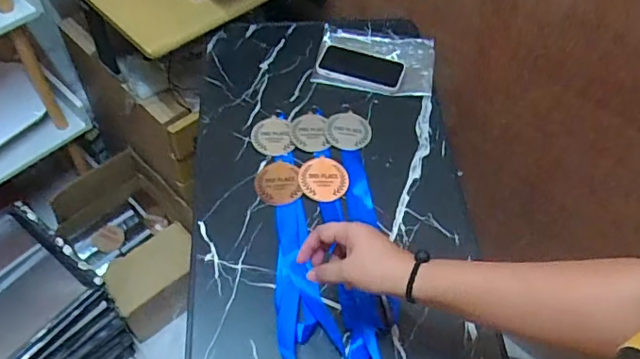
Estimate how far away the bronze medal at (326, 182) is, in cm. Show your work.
Edges: (298, 179), (348, 179)
Real span ~ 7.6 cm
Span in pixels = 348 - 298 = 50 px
Focal length ~ 530 px
Depth = focal length * real span / span in pixels = 530 * 7.6 / 50 = 80.6 cm
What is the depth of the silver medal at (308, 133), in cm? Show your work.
Edges: (311, 113), (311, 153)
Real span ~ 6.5 cm
Span in pixels = 153 - 113 = 40 px
Depth = focal length * real span / span in pixels = 530 * 6.5 / 40 = 86.1 cm
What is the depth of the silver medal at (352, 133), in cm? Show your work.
Edges: (327, 130), (372, 130)
Real span ~ 7.2 cm
Span in pixels = 372 - 327 = 45 px
Depth = focal length * real span / span in pixels = 530 * 7.2 / 45 = 84.8 cm
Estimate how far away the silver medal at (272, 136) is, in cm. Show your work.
Edges: (250, 136), (292, 137)
Real span ~ 6.7 cm
Span in pixels = sqrt((292 - 250)**2 + (137 - 136)**2) = 42 px
Depth = focal length * real span / span in pixels = 530 * 6.7 / 42 = 84.5 cm
